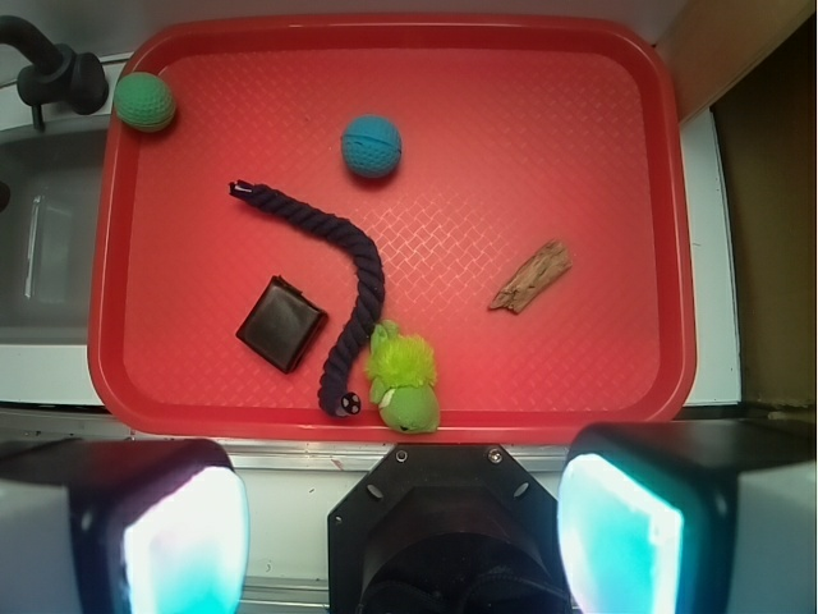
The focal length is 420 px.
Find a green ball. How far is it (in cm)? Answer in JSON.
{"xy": [146, 100], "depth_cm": 27.8}
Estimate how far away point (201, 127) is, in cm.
30.2
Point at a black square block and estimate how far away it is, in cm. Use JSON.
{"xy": [283, 322], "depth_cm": 27.3}
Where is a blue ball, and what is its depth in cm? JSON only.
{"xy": [371, 146], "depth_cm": 27.5}
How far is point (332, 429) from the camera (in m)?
0.266
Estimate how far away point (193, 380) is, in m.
0.285
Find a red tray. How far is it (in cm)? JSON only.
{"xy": [639, 191], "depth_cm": 29.4}
